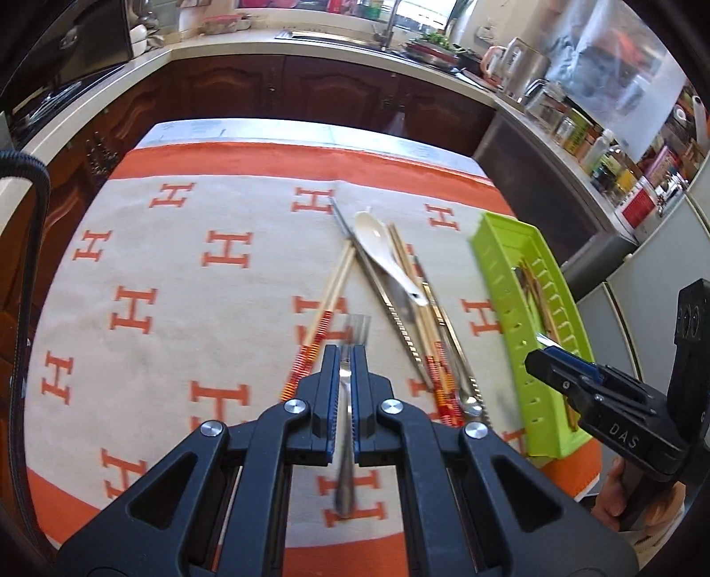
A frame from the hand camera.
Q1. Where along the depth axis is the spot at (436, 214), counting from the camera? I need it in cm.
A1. 35.6 centimetres

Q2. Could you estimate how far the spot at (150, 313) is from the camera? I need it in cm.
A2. 19.2 centimetres

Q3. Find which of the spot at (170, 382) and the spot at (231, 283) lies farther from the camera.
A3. The spot at (231, 283)

